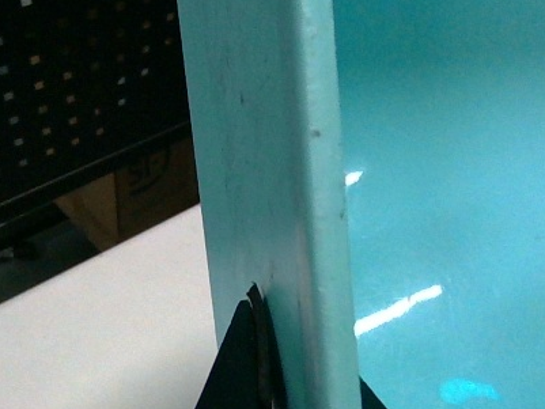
In terms of depth, which comes first from the camera: the surface at [122, 7] or the surface at [314, 108]?
The surface at [314, 108]
In terms of depth, which comes first from the camera: the surface at [377, 264] or the surface at [34, 37]?
The surface at [377, 264]
In terms of depth, which comes first from the camera: the surface at [48, 22] or the surface at [419, 11]?
The surface at [419, 11]
Estimate depth: the surface at [492, 22].
About 18.3 cm
If you stretched a string from the surface at [122, 7] straight to the surface at [492, 22], how long would it be?
About 52.8 cm
What's the 3D distance the surface at [419, 11] to the surface at [314, 108]?
About 12.7 cm
how far away is the surface at [34, 37] from the surface at [48, 22]
About 2.2 cm
